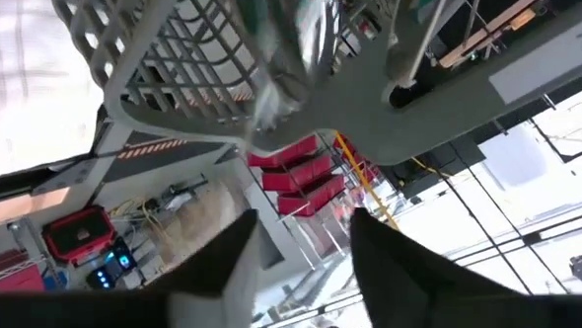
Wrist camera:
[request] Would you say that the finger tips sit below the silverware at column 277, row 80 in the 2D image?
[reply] Yes.
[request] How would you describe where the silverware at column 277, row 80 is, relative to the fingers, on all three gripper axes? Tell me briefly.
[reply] I'd say 0.7 cm to the left, 4.2 cm up and 4.5 cm forward.
